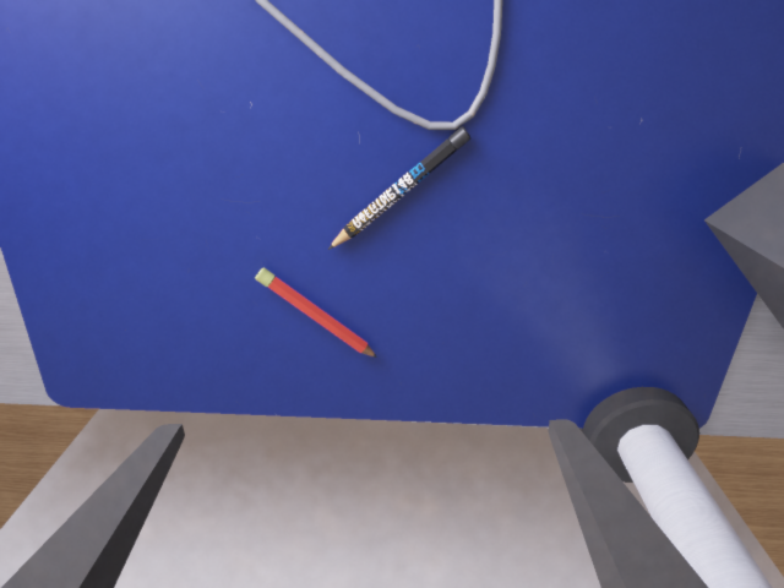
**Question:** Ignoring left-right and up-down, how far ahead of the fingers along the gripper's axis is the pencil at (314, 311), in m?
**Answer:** 0.236 m

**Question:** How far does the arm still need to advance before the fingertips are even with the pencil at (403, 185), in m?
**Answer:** 0.237 m

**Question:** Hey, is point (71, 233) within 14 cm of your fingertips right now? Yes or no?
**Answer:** no

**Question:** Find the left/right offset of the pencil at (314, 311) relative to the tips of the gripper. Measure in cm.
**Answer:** 5.3 cm to the left

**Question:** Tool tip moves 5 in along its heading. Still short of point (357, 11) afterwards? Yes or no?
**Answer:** yes

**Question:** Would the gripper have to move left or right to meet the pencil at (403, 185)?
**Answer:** right

